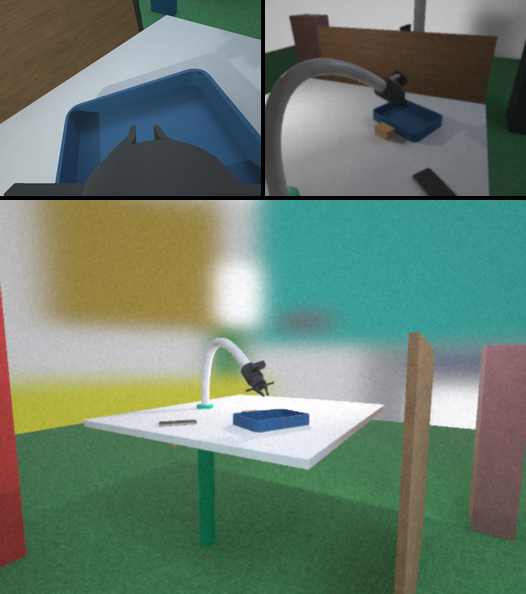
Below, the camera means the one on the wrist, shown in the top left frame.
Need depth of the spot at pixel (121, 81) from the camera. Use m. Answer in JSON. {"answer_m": 0.308}
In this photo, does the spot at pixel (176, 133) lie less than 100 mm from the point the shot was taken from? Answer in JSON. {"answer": false}
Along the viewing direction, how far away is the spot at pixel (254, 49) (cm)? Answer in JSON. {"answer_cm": 26.1}
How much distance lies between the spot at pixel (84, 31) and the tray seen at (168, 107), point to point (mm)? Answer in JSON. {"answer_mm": 483}
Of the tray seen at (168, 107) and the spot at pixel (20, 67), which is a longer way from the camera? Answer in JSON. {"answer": "spot at pixel (20, 67)"}
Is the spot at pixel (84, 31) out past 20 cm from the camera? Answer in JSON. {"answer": true}
